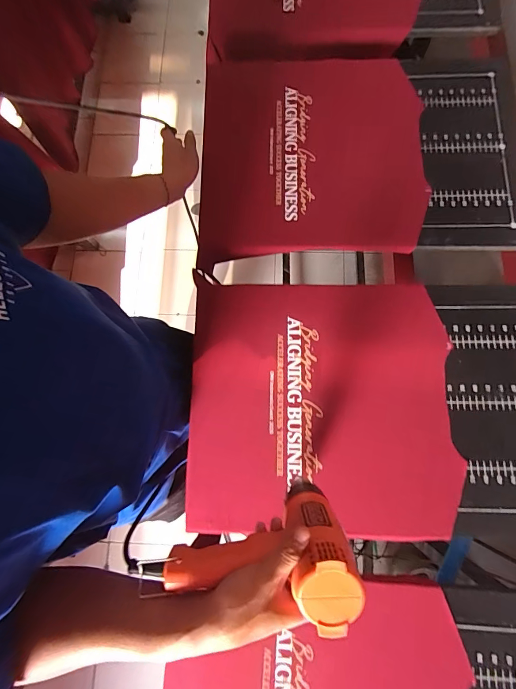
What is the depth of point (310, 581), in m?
0.34
